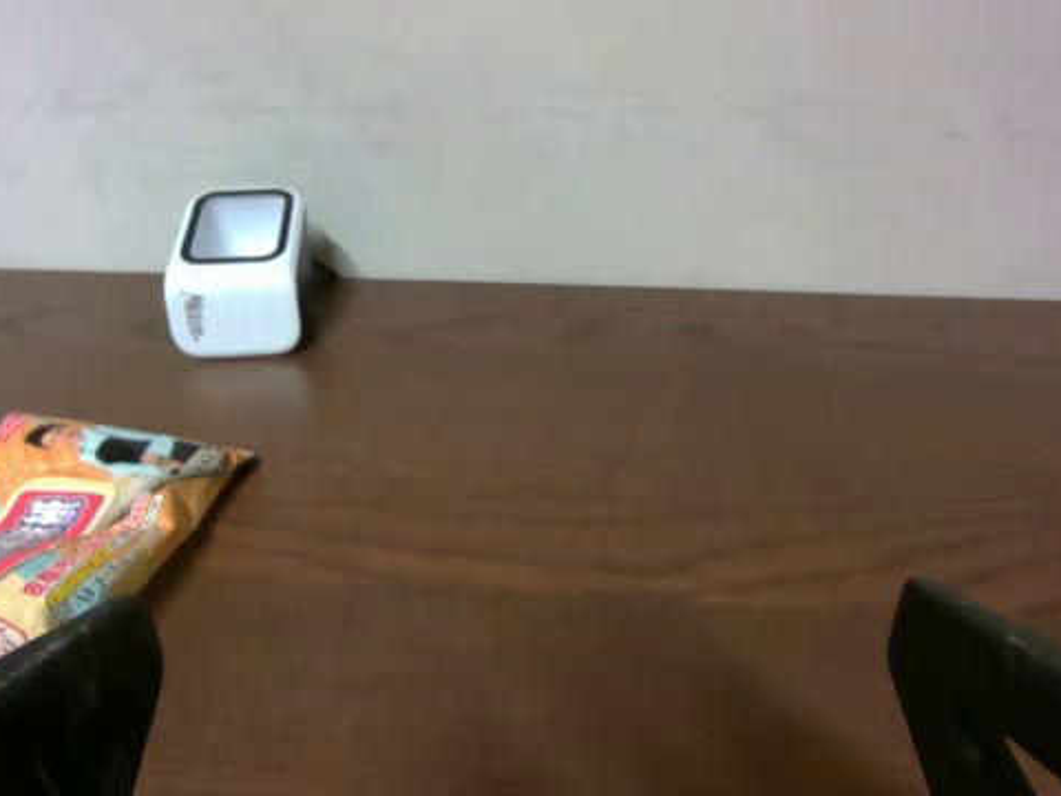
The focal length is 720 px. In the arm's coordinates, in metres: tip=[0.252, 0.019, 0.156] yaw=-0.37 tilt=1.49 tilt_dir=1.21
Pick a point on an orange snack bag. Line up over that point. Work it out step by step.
Orange snack bag: pixel (14, 542)
Spot straight below the gripper: below the picture
Error right in the picture ≈ -0.216 m
Error up in the picture ≈ 0.165 m
Picture right, in the arm's axes = (cos(yaw), sin(yaw)) = (cos(-0.37), sin(-0.37)) = (0.932, -0.362)
Picture up, in the arm's axes = (-sin(yaw), cos(yaw)) = (0.362, 0.932)
Move = error right × picture right + error up × picture up = -0.216 × (0.932, -0.362) + 0.165 × (0.362, 0.932) = (-0.142, 0.232) m
Goal = tip + move = (0.252, 0.019) + (-0.142, 0.232) = (0.110, 0.251) m
Distance to move = √((-0.142)² + 0.232²) = 0.272 m
Lined up before moving (within 0.02 m)? 0.272 ≥ 0.02, so no
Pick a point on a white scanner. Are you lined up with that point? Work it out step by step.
White scanner: pixel (237, 273)
Spot straight below the gripper: below the picture
Error right in the picture ≈ -0.185 m
Error up in the picture ≈ 0.379 m
Picture right, in the arm's axes = (cos(yaw), sin(yaw)) = (cos(-0.37), sin(-0.37)) = (0.932, -0.362)
Picture up, in the arm's axes = (-sin(yaw), cos(yaw)) = (0.362, 0.932)
Move = error right × picture right + error up × picture up = -0.185 × (0.932, -0.362) + 0.379 × (0.362, 0.932) = (-0.035, 0.420) m
Goal = tip + move = (0.252, 0.019) + (-0.035, 0.420) = (0.217, 0.439) m
Distance to move = √((-0.035)² + 0.420²) = 0.421 m
Lined up (within 0.02 m)? 0.421 ≥ 0.02, so no
